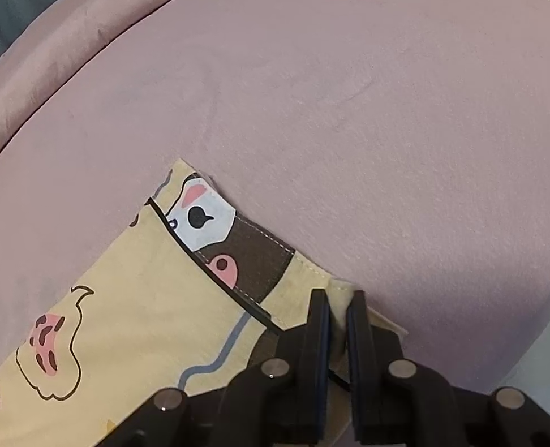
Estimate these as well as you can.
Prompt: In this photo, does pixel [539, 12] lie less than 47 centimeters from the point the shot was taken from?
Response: yes

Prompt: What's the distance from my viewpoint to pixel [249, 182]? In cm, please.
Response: about 20.1 centimeters

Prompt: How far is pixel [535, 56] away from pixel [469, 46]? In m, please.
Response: about 0.051 meters

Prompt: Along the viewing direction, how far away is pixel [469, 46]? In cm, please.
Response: about 20.0 centimeters

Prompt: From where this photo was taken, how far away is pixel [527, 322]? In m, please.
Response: about 0.110 meters

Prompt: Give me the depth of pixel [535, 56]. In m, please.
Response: about 0.175 meters

